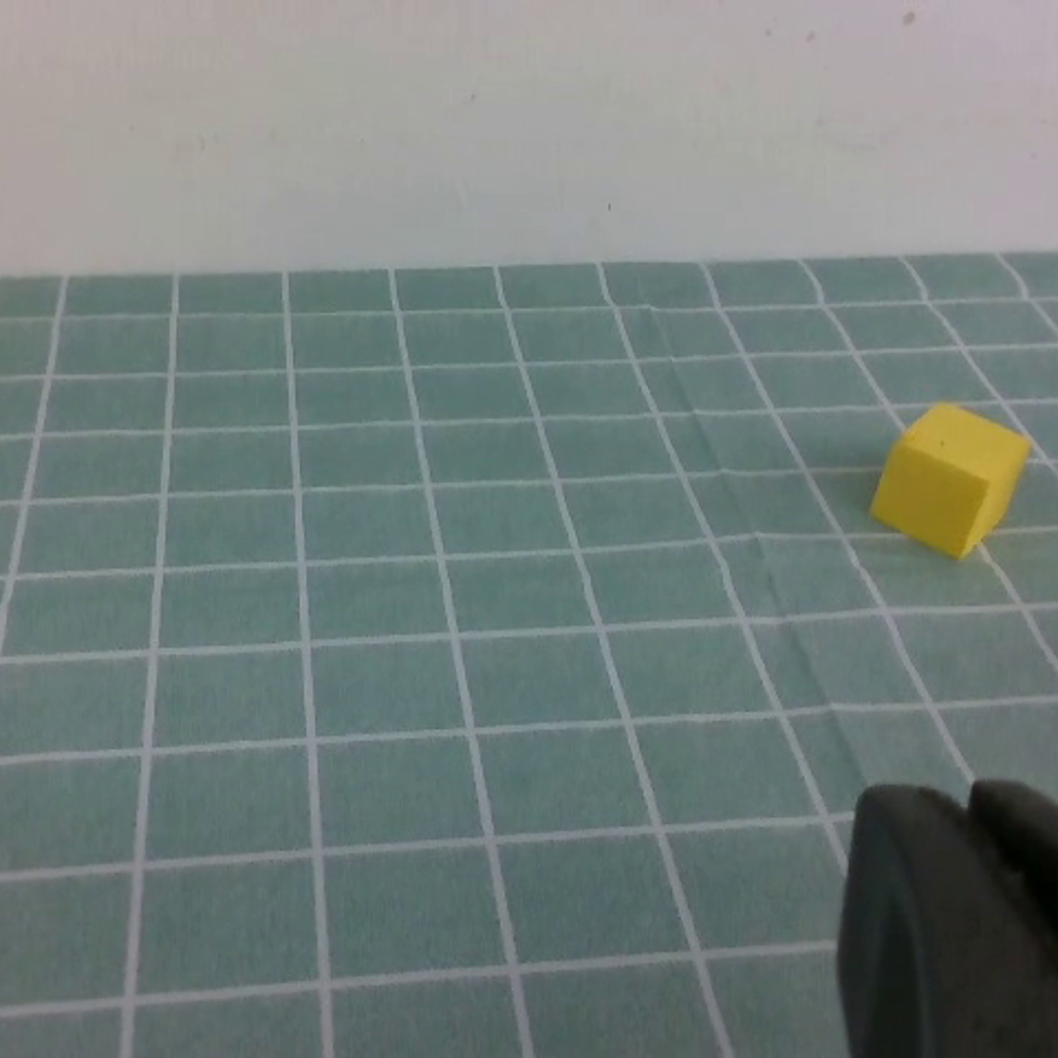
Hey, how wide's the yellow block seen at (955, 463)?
1.8 in

